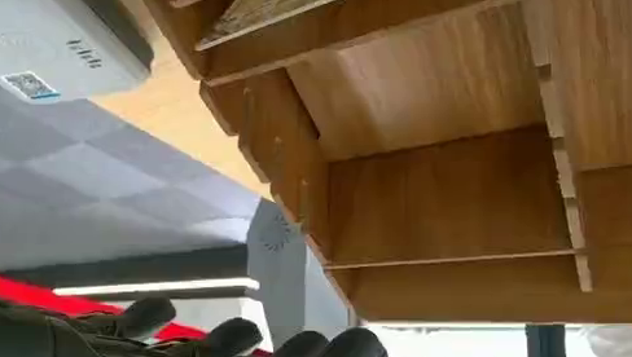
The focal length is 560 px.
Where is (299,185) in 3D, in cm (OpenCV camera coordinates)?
(-0.8, 0.3, 23.9)

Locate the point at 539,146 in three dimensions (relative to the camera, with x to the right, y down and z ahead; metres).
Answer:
(0.084, -0.012, 0.229)

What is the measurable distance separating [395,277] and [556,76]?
0.121 meters

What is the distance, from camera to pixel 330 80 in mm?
235

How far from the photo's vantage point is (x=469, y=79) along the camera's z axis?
0.732 ft

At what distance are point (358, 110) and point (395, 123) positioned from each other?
0.017 m

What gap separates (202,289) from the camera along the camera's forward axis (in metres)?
3.579

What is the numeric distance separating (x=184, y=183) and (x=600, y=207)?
2510 mm

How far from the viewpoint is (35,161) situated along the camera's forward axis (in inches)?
96.63

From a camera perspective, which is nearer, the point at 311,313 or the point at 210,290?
the point at 311,313

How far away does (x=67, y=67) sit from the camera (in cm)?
27.5

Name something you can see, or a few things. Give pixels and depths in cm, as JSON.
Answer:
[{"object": "rack", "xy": [460, 163], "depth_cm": 24.0}]

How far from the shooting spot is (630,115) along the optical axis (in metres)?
0.220

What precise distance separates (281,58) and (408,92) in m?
0.075

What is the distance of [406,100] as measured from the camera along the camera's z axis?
0.773ft

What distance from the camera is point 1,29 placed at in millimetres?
245

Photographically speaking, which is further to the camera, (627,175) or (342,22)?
(627,175)

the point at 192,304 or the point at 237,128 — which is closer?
the point at 237,128
